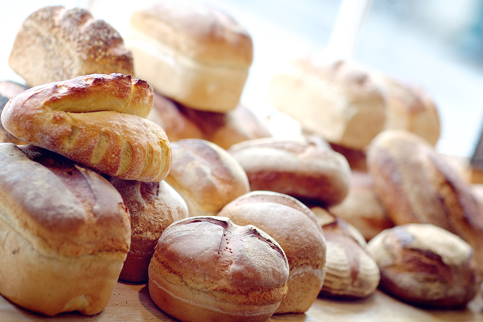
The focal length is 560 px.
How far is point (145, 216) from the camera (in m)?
0.773
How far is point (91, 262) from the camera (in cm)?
65.2
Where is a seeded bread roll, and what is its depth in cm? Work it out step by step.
Position in the image: (217, 271)
Endpoints: (149, 265), (286, 278)
Apparent size = √((286 - 149)² + (278 - 265)²) = 138 px
Actual size ≈ 17.6 cm
Distance from the camera = focal length · actual size / apparent size = 560 · 17.6 / 138 = 71.4 cm
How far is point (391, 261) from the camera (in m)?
1.138
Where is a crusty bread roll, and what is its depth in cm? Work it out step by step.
Position in the image: (67, 47)
Endpoints: (13, 45), (129, 52)
Apparent size = √((129 - 13)² + (52 - 45)²) = 116 px
Actual size ≈ 18.3 cm
Distance from the camera = focal length · actual size / apparent size = 560 · 18.3 / 116 = 88.3 cm
